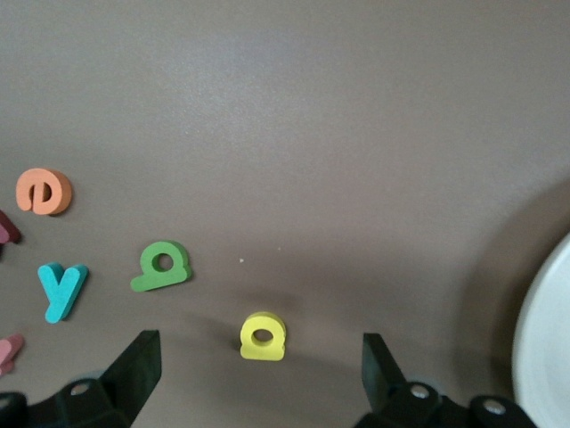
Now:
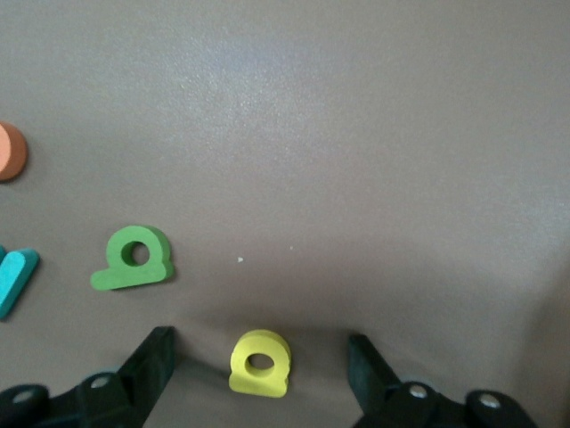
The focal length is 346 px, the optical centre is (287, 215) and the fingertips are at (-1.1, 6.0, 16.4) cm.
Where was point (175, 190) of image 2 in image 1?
[187, 209]
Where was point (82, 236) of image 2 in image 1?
[120, 252]
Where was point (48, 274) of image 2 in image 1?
[96, 282]
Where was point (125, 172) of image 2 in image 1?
[147, 199]
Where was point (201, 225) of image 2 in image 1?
[210, 236]
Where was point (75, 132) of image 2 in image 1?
[105, 171]
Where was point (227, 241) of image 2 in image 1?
[230, 247]
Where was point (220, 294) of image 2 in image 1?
[228, 287]
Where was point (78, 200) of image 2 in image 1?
[114, 224]
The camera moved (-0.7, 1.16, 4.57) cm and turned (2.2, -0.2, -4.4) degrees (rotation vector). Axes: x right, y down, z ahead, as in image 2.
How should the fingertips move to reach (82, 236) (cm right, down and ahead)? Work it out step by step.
Match in image 1: (120, 252)
Lens distortion: small
With the camera's turn undone = (120, 252) rotated by (-2.2, 0.2, 4.4) degrees = (118, 252)
Disparity in x = 118 − 82 = 36 px
Pixels from centre = 118 − 287 = -169 px
Depth = (focal length × move right − pixels from centre × move ahead) / disparity = (346 × (-0.7) − (-169) × 4.57) / 36 = (-242.2 − (-772.33)) / 36 = 530.13 / 36 = 14.7 cm
Right of the camera = (x − centre x) × depth / focal length = (82 − 287) × 14.7 / 346 = -8.7 cm
Down from the camera = (y − centre y) × depth / focal length = (236 − 215) × 14.7 / 346 = 0.9 cm
Offset = (right, down, depth) − fingertips = (-8.7, 0.9, 14.7) − (-1.1, 6.0, 16.4) = (-7.6, -5.1, -1.7) cm
Would the fingertips close on that exact spot? no
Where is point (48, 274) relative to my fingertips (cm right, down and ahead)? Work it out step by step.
Match in image 1: (96, 282)
Lens distortion: small
With the camera's turn undone = (96, 282) rotated by (-2.2, 0.2, 4.4) degrees = (91, 281)
Disparity in x = 91 − 48 = 43 px
Pixels from centre = 91 − 287 = -196 px
Depth = (focal length × move right − pixels from centre × move ahead) / disparity = (346 × (-0.7) − (-196) × 4.57) / 43 = (-242.2 − (-895.72)) / 43 = 653.52 / 43 = 15.2 cm
Right of the camera = (x − centre x) × depth / focal length = (48 − 287) × 15.2 / 346 = -10.5 cm
Down from the camera = (y − centre y) × depth / focal length = (274 − 215) × 15.2 / 346 = 2.6 cm
Offset = (right, down, depth) − fingertips = (-10.5, 2.6, 15.2) − (-1.1, 6.0, 16.4) = (-9.4, -3.4, -1.2) cm
Would the fingertips close on that exact spot? no
